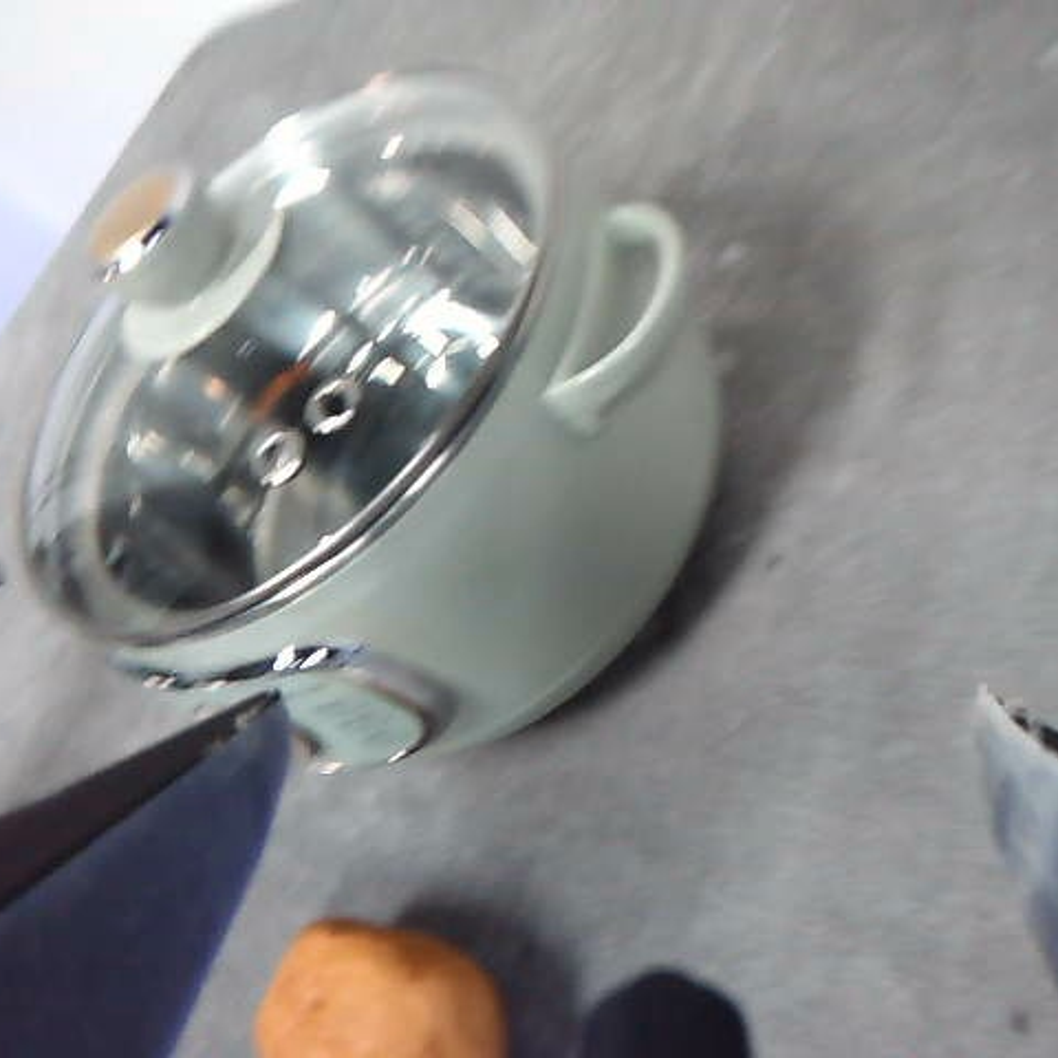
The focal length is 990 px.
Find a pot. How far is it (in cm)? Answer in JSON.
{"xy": [294, 497], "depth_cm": 44.8}
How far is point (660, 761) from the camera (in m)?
0.35
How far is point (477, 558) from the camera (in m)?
0.30
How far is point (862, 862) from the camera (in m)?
0.30
